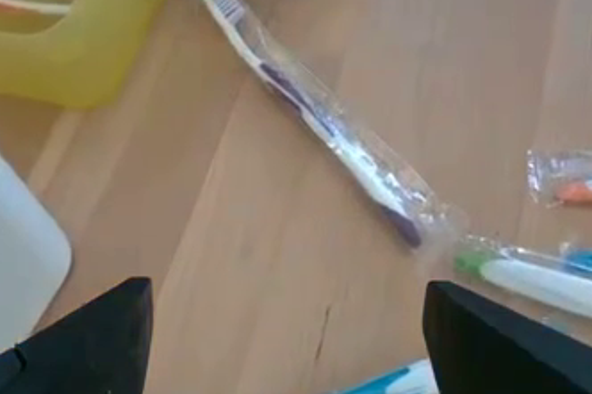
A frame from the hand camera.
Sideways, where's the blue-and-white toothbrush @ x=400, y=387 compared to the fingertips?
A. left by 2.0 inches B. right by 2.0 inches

B

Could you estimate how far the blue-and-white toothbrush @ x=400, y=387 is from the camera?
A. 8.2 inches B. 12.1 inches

A

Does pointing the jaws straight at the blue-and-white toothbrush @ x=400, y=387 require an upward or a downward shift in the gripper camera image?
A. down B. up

A

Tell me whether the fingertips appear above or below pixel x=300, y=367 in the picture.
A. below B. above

B

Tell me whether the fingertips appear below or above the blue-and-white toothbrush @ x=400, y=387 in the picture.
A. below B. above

B

